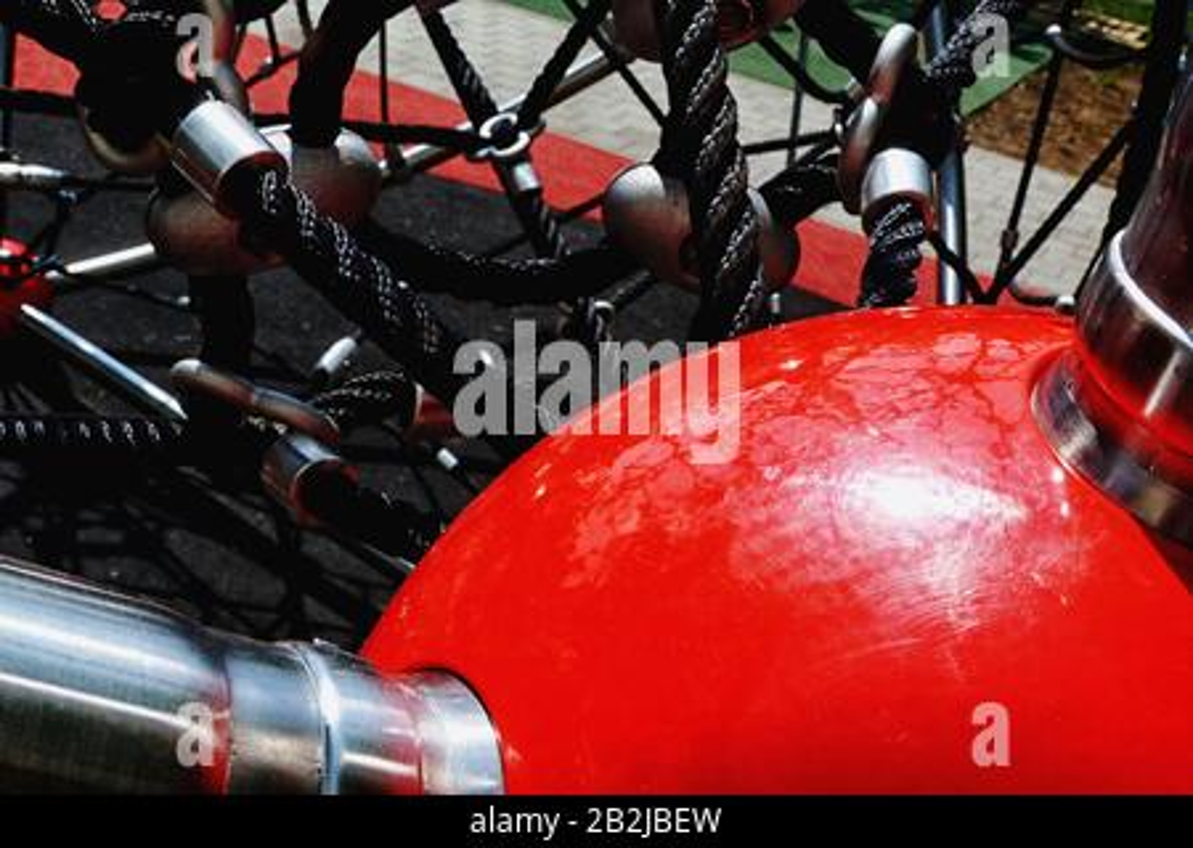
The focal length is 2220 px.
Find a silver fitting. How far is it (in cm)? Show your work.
Position in the image: (221, 234)
Edges: (157, 250), (377, 162)
Size in pixels = sqrt((377 - 157)^2 + (250 - 162)^2) = 237 px
Real size: about 11.3 cm
Distance = focal length * real size / size in pixels = 2220 * 11.3 / 237 = 105.8 cm
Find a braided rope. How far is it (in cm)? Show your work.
Position in the image: (499, 271)
Edges: (364, 245), (632, 271)
Size in pixels = sqrt((632 - 364)^2 + (271 - 245)^2) = 269 px
Real size: about 14.3 cm
Distance = focal length * real size / size in pixels = 2220 * 14.3 / 269 = 118.0 cm
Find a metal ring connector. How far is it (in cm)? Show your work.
Position in the image: (897, 186)
Edges: (862, 197), (931, 173)
Size in pixels = sqrt((931 - 862)^2 + (197 - 173)^2) = 73 px
Real size: about 3.5 cm
Distance = focal length * real size / size in pixels = 2220 * 3.5 / 73 = 106.4 cm
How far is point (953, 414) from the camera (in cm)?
84.5
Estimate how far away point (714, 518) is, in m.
0.828
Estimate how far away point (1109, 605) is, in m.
0.791
